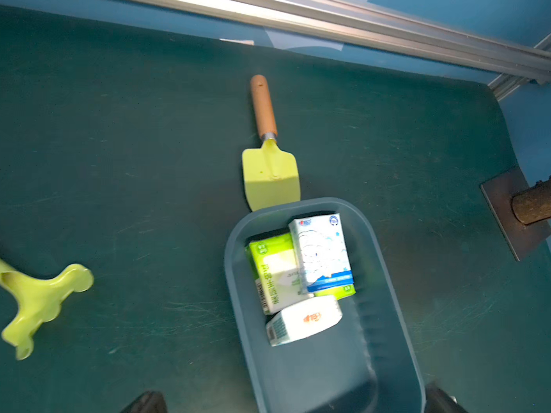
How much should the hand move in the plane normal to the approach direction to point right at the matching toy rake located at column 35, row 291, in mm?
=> left: 214 millimeters and down: 42 millimeters
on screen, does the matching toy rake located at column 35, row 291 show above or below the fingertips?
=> above
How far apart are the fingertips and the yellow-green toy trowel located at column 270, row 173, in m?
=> 0.252 meters
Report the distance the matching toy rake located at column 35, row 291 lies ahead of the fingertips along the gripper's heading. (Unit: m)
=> 0.113 meters
